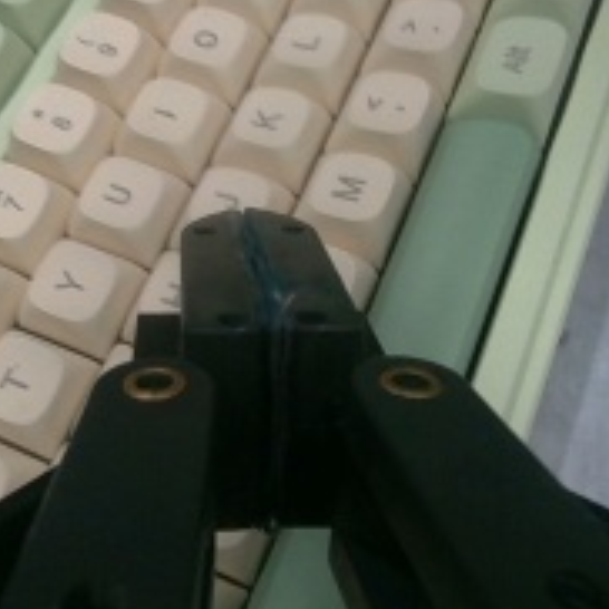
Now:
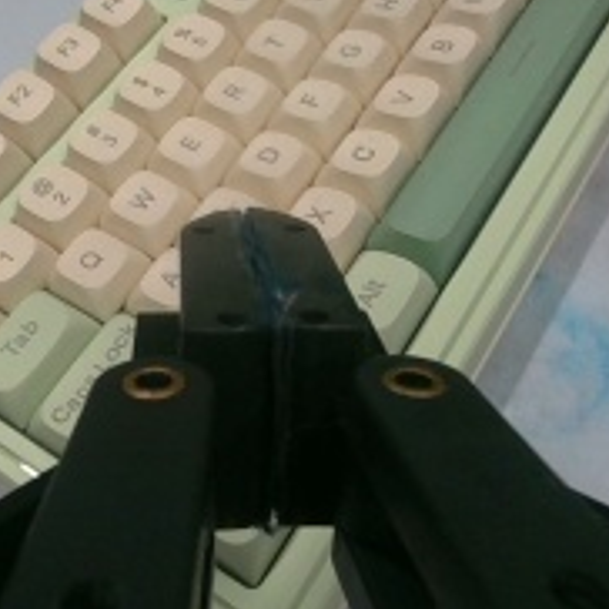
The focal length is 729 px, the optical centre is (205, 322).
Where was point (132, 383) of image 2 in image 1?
on the gripper
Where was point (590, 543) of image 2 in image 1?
on the gripper
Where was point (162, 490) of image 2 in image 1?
on the gripper
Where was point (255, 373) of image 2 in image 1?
on the gripper
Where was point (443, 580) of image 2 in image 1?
on the gripper
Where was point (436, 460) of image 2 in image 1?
on the gripper
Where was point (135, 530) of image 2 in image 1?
on the gripper
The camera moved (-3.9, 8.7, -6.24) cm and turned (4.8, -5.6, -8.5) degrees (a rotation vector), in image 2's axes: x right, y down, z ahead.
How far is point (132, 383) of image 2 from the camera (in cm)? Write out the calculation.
In image 1: it moves with the camera, so can't triangulate
Depth ≈ 7.6 cm
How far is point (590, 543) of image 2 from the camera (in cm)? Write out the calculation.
In image 1: it moves with the camera, so can't triangulate
Depth ≈ 5.3 cm
